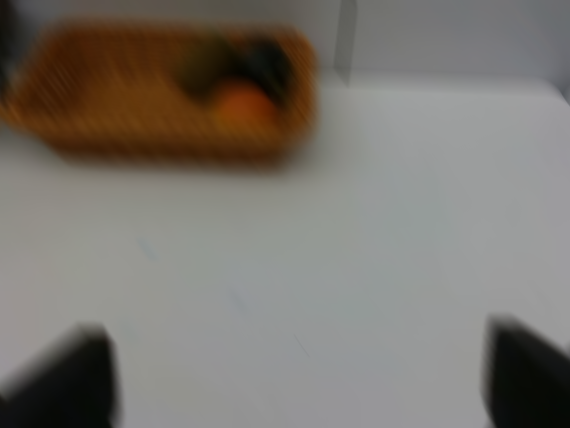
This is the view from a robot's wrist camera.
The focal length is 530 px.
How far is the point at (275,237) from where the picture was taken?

Estimated at 538 mm.

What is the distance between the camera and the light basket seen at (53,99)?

The depth is 653 mm.

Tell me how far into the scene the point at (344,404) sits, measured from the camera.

About 422 mm from the camera.

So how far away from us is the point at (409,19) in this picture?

Depth: 680 mm.

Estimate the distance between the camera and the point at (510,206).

The point at (510,206) sits about 572 mm away.

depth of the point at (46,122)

About 559 mm from the camera.

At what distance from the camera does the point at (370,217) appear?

Its depth is about 559 mm.

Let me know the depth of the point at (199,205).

Close to 567 mm.

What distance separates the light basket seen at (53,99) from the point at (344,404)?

Around 491 mm.

